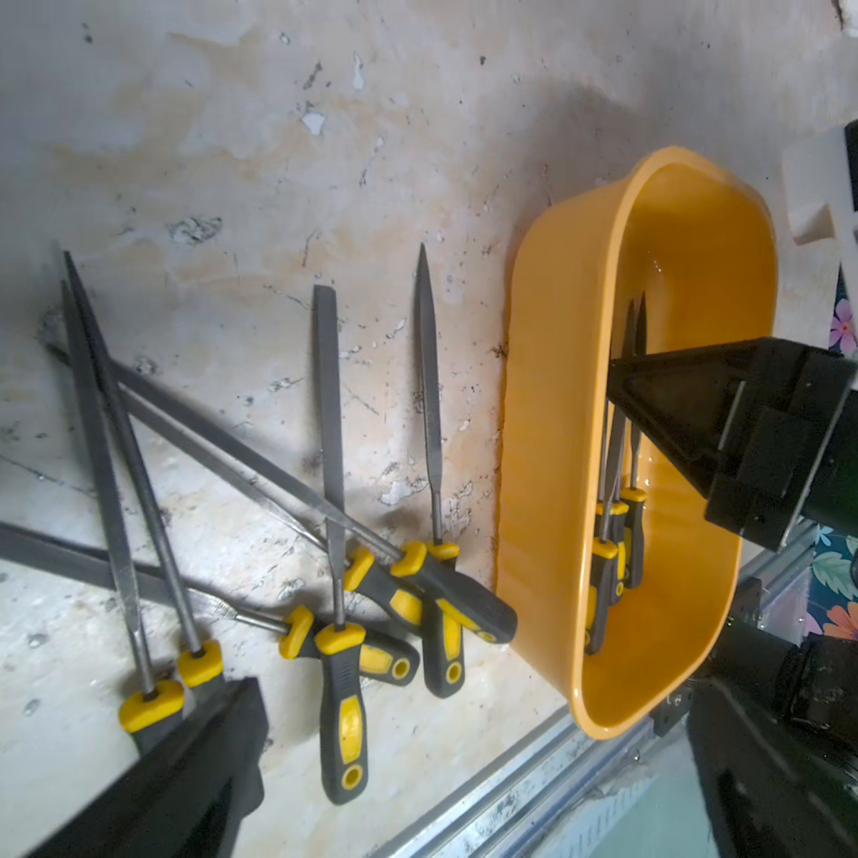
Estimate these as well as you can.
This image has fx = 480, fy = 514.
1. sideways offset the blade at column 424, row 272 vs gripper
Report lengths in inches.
1.0 inches to the left
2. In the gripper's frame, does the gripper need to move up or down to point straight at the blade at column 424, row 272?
up
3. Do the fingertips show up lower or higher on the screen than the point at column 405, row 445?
lower
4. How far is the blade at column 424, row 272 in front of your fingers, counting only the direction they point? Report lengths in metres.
0.141 metres
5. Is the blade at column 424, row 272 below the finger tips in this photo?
no
